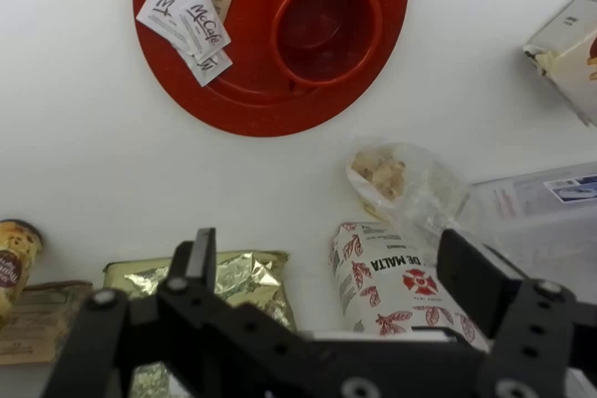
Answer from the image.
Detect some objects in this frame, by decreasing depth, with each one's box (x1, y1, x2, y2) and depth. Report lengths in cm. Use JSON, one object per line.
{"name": "gold foil package", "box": [104, 250, 295, 398], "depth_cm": 60.4}
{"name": "clear plastic bag", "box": [347, 140, 491, 266], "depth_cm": 51.9}
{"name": "white red paper bag", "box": [330, 223, 487, 350], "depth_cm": 49.9}
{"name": "red plastic plate", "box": [136, 0, 407, 137], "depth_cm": 45.6}
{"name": "white sugar packet", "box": [175, 48, 232, 87], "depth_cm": 43.3}
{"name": "red cup", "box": [269, 0, 383, 87], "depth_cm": 42.6}
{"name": "white sugar packet", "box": [174, 0, 231, 63], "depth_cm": 40.9}

